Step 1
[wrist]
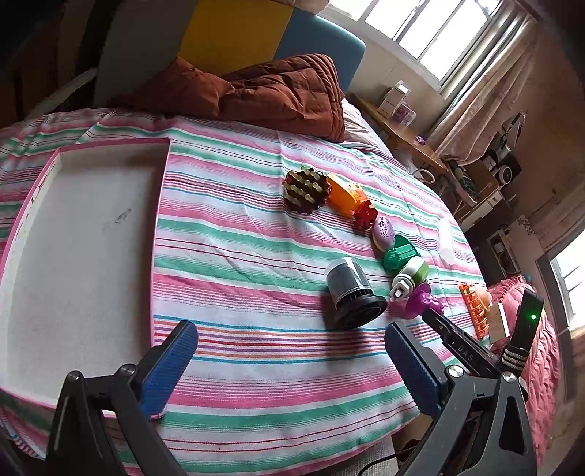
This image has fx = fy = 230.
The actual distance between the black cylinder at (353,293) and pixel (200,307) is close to 14 cm.
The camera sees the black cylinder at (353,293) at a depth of 21 cm.
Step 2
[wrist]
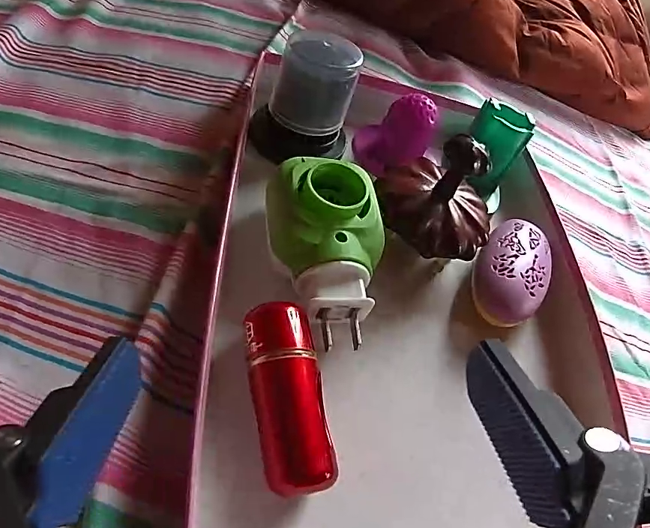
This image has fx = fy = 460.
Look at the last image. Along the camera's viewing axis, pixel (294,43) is 22 cm out.
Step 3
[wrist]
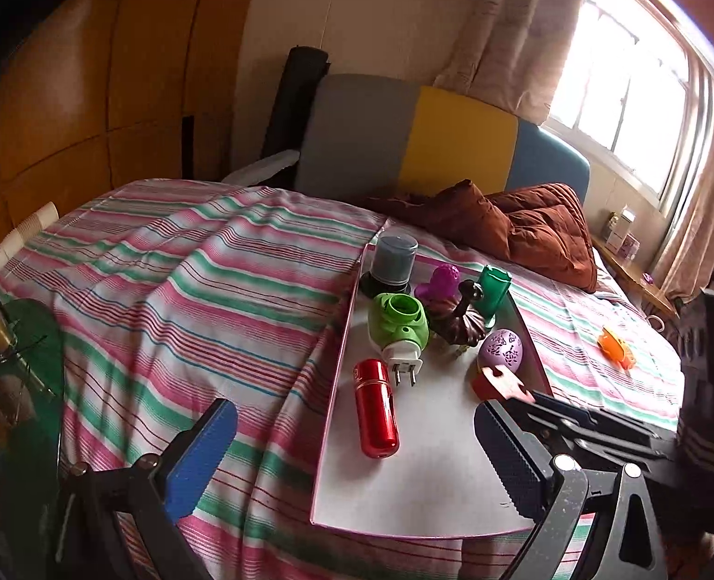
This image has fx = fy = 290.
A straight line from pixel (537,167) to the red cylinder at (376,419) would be 109 cm long.
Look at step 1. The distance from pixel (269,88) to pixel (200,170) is 26 cm.
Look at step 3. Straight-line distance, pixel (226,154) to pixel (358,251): 124 cm.
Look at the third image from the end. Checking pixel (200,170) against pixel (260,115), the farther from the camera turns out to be pixel (260,115).
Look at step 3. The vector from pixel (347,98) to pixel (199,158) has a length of 69 cm.
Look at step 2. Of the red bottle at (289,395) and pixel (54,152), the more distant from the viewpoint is pixel (54,152).
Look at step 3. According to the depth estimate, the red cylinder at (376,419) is 17 cm from the camera.
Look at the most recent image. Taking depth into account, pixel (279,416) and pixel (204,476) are 10 cm apart.
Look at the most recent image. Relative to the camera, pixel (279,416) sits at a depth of 17 cm.
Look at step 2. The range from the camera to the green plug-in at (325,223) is 19 cm.
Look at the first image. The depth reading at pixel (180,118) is 31 cm.
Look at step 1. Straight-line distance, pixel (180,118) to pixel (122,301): 33 cm.
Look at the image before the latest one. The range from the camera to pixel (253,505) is 15 cm.
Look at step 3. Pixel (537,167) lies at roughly 84 cm from the camera.
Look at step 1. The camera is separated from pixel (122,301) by 15 cm.
